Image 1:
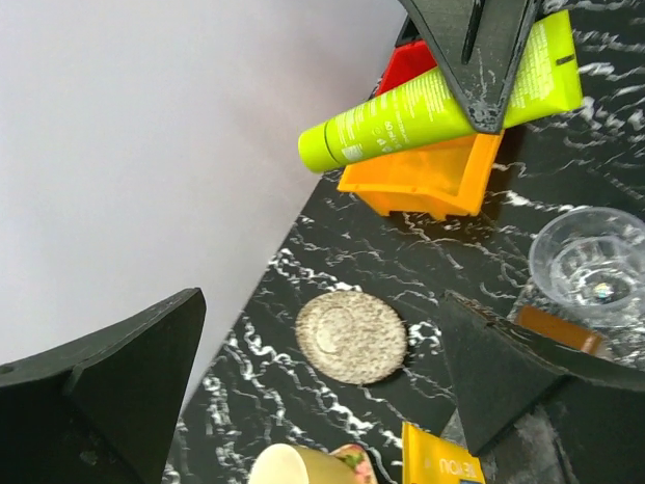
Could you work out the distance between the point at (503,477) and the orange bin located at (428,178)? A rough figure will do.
49 cm.
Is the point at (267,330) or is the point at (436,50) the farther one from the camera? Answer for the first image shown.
The point at (267,330).
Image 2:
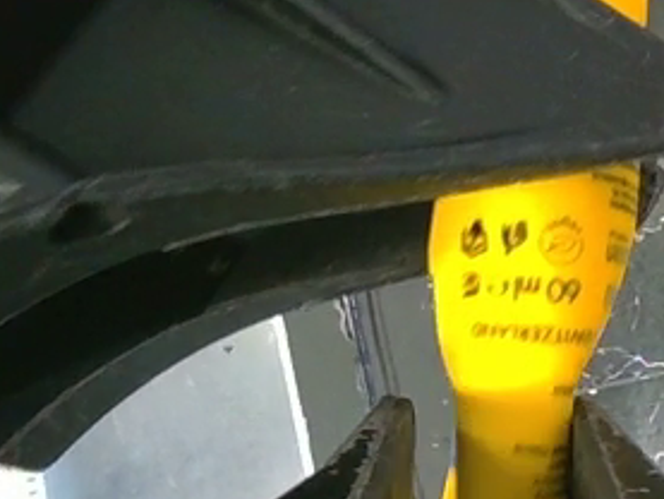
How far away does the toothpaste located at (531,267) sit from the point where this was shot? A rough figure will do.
13 cm.
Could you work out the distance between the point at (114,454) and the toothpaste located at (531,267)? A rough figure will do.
64 cm.
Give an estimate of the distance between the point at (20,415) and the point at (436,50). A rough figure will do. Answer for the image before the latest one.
20 cm.
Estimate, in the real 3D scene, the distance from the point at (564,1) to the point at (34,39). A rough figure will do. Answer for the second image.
7 cm.
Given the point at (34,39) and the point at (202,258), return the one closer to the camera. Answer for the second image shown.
The point at (34,39).
